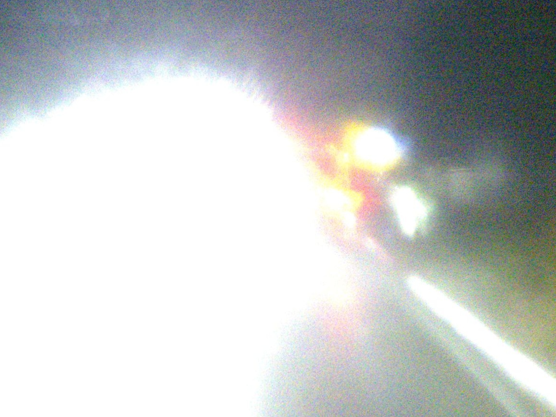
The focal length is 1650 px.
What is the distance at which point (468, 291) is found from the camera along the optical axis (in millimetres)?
17216

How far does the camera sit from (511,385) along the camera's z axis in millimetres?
10918

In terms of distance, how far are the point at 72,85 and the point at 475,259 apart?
193 ft

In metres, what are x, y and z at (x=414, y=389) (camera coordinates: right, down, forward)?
(0.90, 1.19, 10.88)

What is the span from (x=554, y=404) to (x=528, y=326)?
2.04 m

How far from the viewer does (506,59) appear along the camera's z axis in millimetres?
29990

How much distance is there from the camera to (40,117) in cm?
7755

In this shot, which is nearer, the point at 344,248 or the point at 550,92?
the point at 344,248

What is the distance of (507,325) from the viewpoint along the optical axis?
13182mm

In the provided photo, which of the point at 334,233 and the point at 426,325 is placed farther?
the point at 334,233

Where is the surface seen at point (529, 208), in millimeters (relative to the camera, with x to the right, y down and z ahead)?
(6179, 12, 40347)

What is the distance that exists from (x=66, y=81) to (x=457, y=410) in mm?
68842

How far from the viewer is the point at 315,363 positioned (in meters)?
12.4

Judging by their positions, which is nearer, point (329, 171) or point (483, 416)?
point (483, 416)

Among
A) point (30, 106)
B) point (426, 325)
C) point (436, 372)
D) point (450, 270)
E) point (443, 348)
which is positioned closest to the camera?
point (436, 372)

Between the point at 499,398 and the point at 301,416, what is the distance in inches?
68.0

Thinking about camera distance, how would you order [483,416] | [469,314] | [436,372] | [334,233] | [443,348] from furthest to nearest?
[334,233], [469,314], [443,348], [436,372], [483,416]

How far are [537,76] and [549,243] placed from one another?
31.8 feet

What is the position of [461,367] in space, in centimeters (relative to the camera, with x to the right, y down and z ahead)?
(129, 111, 1165)

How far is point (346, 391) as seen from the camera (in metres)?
10.6

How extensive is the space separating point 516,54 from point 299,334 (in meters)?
16.8

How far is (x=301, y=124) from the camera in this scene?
2646 centimetres

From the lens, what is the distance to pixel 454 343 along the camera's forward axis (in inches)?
524
